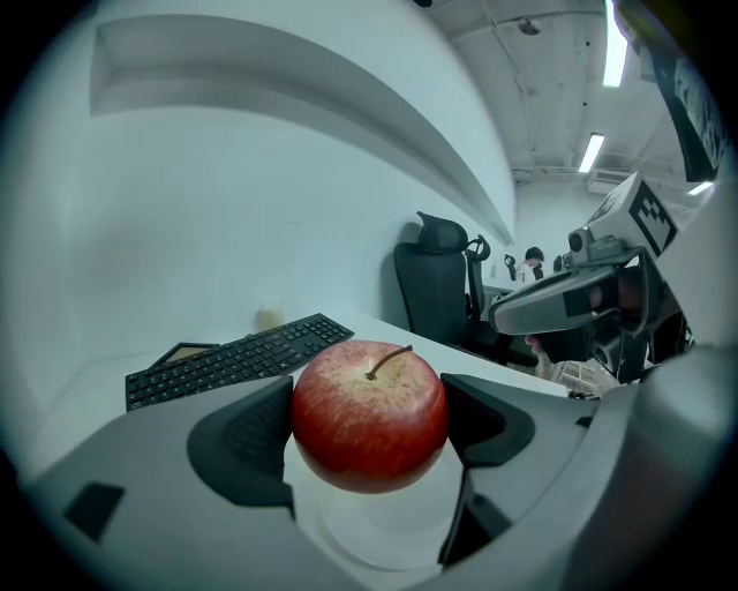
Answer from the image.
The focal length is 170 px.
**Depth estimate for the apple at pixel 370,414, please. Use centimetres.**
Approximately 5.8 centimetres.

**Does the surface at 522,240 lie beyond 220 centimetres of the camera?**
yes

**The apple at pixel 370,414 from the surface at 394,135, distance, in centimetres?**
~91.2 centimetres

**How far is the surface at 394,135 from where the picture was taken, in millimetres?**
Looks like 596 millimetres.

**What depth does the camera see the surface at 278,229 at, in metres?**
It's about 0.406 metres away.

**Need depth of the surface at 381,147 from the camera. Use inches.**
Around 22.5 inches.

